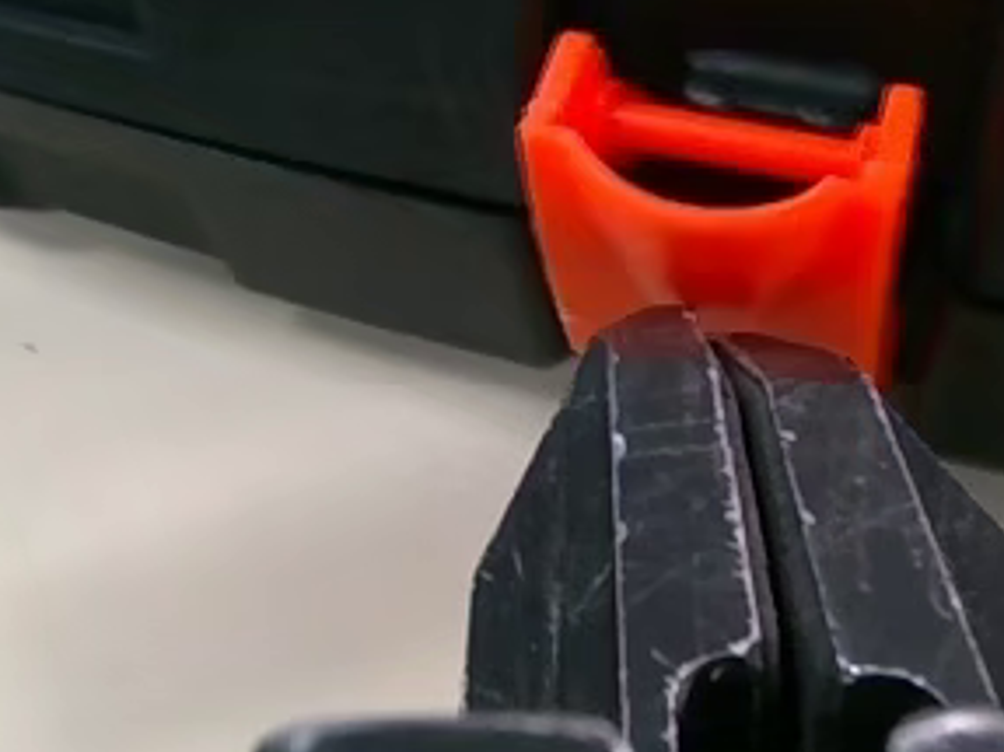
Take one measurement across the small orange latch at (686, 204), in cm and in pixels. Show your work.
Physical size: about 2.9 cm
Edge pixels: (526, 183), (900, 234)
Apparent size = sqrt((900 - 526)^2 + (234 - 183)^2) = 377 px
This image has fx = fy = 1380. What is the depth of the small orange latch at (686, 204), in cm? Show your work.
Depth = focal length * physical size / apparent size = 1380 * 2.9 / 377 = 10.6 cm
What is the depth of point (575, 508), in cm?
7.0
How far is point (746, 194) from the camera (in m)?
0.109
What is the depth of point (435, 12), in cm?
11.4
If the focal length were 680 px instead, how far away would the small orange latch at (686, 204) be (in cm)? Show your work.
Depth = focal length * physical size / apparent size = 680 * 2.9 / 377 = 5.2 cm
